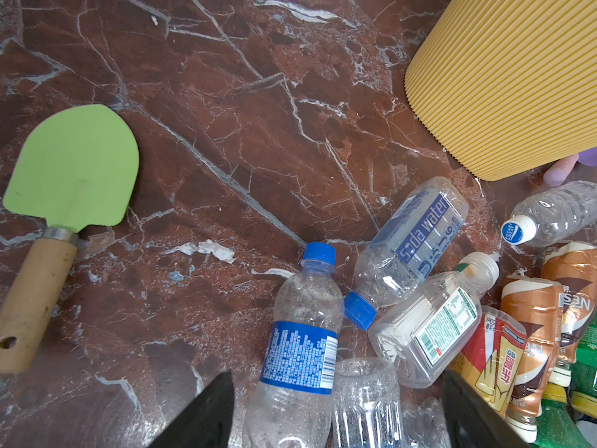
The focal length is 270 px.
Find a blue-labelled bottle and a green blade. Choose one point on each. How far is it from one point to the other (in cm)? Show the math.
Blue-labelled bottle: pixel (287, 420), depth ≈ 17.5 cm
Green blade: pixel (76, 169), depth ≈ 20.8 cm
Offset in the image plane ≈ 23.6 cm
Depth offset = 20.8 - 17.5 = 3.3 cm
Total distance = sqrt(offset in the image plane^2 + depth offset^2) = sqrt(23.6^2 + 3.3^2) = 23.8 cm
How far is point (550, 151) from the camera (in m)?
0.29
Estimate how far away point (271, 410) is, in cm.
17.8
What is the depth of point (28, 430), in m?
0.18
